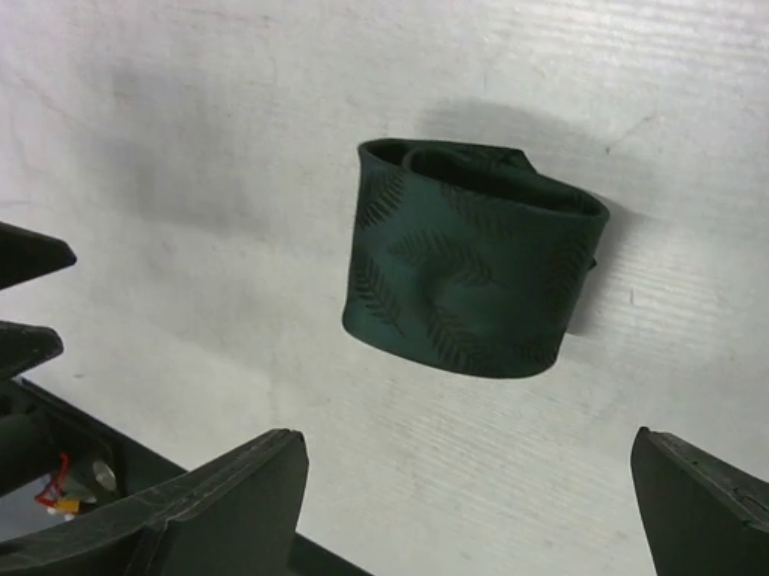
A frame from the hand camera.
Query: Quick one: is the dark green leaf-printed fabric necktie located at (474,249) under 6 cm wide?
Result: Nope.
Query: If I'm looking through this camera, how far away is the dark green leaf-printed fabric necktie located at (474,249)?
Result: About 20.4 cm.
